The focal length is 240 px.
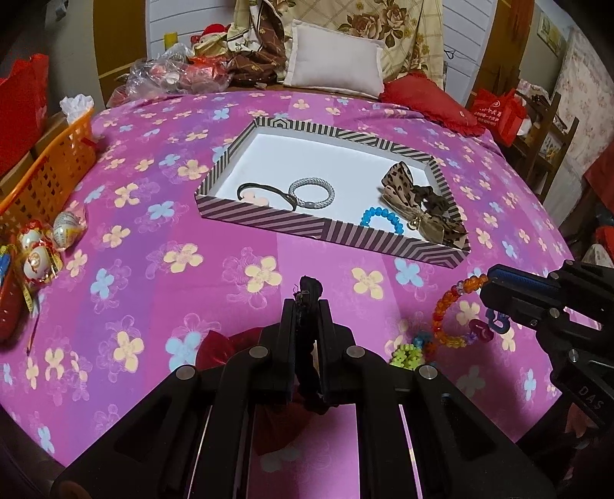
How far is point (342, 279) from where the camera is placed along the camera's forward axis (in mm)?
237

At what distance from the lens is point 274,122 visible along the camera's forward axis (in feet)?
1.220

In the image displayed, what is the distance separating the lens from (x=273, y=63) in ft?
2.146

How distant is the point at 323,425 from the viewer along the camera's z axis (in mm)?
152

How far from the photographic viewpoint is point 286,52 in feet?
2.343

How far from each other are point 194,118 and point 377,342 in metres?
0.559

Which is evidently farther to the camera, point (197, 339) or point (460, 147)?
point (460, 147)

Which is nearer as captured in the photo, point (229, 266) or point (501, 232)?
point (229, 266)

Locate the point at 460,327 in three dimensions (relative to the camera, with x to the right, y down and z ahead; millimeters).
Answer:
(175, 86, 212)

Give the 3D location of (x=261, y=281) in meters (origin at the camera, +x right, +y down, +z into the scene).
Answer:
(-0.041, 0.030, 0.226)

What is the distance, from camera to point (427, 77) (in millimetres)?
775

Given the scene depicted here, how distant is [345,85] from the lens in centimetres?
73.5

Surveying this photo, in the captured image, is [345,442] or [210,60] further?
[210,60]

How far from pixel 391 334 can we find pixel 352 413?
0.083 meters

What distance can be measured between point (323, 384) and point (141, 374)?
185 mm

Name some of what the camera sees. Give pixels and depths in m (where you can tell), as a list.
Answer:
- multicoloured bead bracelet [439,316]
- striped tray [268,222]: 0.250 m
- orange basket [50,169]
- blue bead bracelet [381,219]
- blue charm [497,322]
- green flower clip [406,352]: 0.189 m

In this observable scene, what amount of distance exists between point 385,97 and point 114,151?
899mm

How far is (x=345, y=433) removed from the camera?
0.487 ft
